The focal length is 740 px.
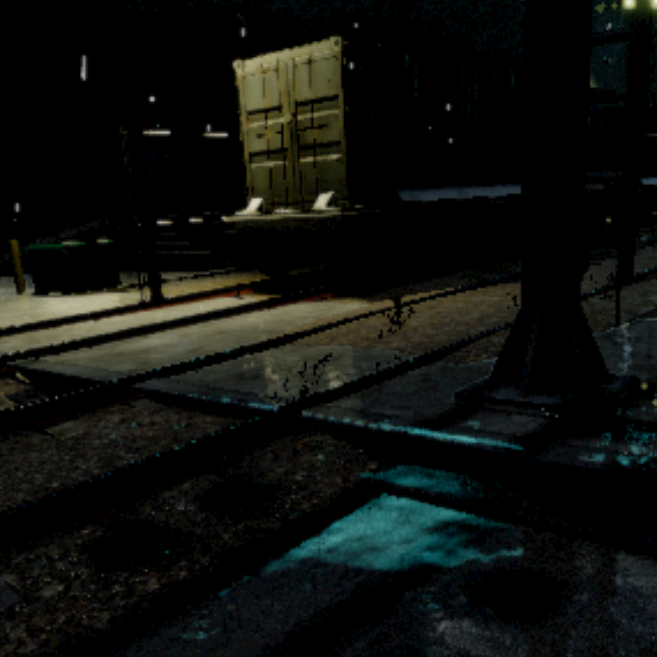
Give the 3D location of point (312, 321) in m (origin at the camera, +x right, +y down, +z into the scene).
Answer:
(-0.23, -0.04, 10.24)

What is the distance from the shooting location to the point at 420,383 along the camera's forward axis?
21.2ft

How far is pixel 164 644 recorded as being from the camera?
3.11 meters

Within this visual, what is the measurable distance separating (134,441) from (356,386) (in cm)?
187

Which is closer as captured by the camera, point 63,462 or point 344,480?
point 344,480

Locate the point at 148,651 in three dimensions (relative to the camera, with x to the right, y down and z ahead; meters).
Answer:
(-0.79, 1.42, 3.06)

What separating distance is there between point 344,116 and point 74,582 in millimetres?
10571

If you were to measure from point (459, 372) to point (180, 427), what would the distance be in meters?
2.59

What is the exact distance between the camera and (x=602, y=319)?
8.95 m

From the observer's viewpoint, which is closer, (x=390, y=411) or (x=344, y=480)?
(x=344, y=480)

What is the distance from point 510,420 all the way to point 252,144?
1039 cm

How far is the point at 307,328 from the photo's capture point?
31.0 ft

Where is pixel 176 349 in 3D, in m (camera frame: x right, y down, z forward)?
(-1.82, 0.30, 8.85)

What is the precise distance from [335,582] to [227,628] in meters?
0.63

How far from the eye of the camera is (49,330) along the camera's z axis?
1098 centimetres

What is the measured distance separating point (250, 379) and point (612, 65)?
139 ft

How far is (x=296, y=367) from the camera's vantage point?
7423mm

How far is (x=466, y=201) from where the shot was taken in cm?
1581

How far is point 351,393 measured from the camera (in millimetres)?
6219

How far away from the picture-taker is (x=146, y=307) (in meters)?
12.6
